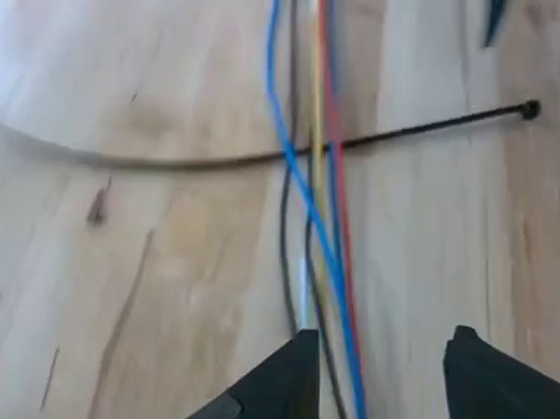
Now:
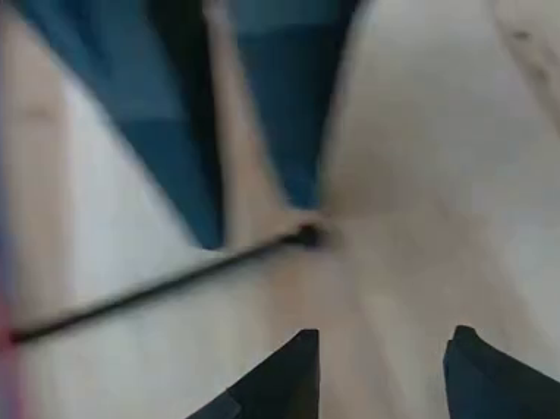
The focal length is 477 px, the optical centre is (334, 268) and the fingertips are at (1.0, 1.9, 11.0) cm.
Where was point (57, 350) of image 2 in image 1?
[367, 159]
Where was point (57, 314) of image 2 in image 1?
[368, 134]
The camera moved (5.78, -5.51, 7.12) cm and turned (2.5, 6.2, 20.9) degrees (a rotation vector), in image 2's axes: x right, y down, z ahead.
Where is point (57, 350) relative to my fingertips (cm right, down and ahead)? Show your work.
Same point in image 1: (367, 159)
Lens distortion: small
Corrected for the turn = (367, 159) rotated by (-2.5, -6.2, -20.9) degrees = (279, 185)
Parallax in x = 279 − 57 = 222 px
Pixels from centre = 279 − 334 = -55 px
Depth = (focal length × move right − pixels from centre × move ahead) ÷ parallax = (477 × 5.78 − (-55) × 7.12) ÷ 222 = (2757.06 − (-391.6)) ÷ 222 = 3148.66 ÷ 222 = 14.2 cm
Right of the camera = (x − centre x) × depth ÷ focal length = (57 − 334) × 14.2 ÷ 477 = -8.2 cm
Down from the camera = (y − centre y) × depth ÷ focal length = (350 − 268) × 14.2 ÷ 477 = 2.4 cm
Offset = (right, down, depth) − fingertips = (-8.2, 2.4, 14.2) − (1.0, 1.9, 11.0) = (-9.2, 0.5, 3.2) cm
Would closing now pinch that exact spot? no
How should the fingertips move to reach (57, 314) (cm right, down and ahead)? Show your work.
Same point in image 1: (368, 134)
Lens distortion: small
Corrected for the turn = (368, 134) rotated by (-2.5, -6.2, -20.9) degrees = (271, 161)
Parallax in x = 271 − 57 = 214 px
Pixels from centre = 271 − 334 = -63 px
Depth = (focal length × move right − pixels from centre × move ahead) ÷ parallax = (477 × 5.78 − (-63) × 7.12) ÷ 214 = (2757.06 − (-448.56)) ÷ 214 = 3205.62 ÷ 214 = 15.0 cm
Right of the camera = (x − centre x) × depth ÷ focal length = (57 − 334) × 15.0 ÷ 477 = -8.7 cm
Down from the camera = (y − centre y) × depth ÷ focal length = (314 − 268) × 15.0 ÷ 477 = 1.4 cm
Offset = (right, down, depth) − fingertips = (-8.7, 1.4, 15.0) − (1.0, 1.9, 11.0) = (-9.7, -0.5, 4.0) cm
Would closing now pinch that exact spot? no
